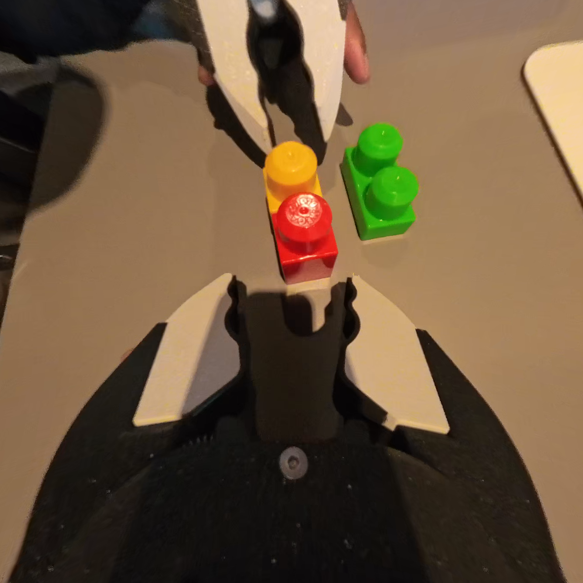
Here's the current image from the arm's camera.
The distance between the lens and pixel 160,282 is 0.172 meters.
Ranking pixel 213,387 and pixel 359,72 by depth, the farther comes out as pixel 359,72.
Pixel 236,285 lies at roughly 0.121 meters from the camera.
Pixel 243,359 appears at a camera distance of 0.154 meters.
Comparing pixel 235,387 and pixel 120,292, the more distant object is pixel 120,292.
